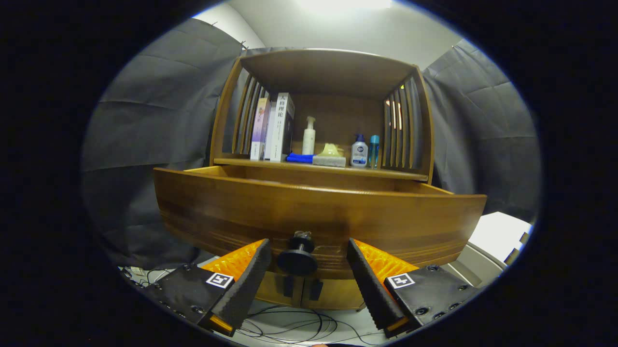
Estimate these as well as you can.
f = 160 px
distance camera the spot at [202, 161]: In this image, the depth of the spot at [202, 161] is roughly 73 cm.
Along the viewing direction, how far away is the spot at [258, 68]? The spot at [258, 68] has a depth from the camera of 38 cm.
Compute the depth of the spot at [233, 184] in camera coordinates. The distance between the lens and the spot at [233, 184] is 14 cm.
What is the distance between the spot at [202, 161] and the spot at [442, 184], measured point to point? Taking depth into account, the spot at [202, 161] and the spot at [442, 184] are 146 cm apart.
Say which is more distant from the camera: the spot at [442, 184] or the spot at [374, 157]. Of the spot at [442, 184] and the spot at [374, 157], the more distant from the viewpoint is the spot at [442, 184].
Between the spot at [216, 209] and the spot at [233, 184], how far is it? The vector from the spot at [233, 184] to the spot at [216, 209] has a length of 4 cm.
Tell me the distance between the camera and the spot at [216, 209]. By my estimate, the spot at [216, 209] is 14 cm from the camera.
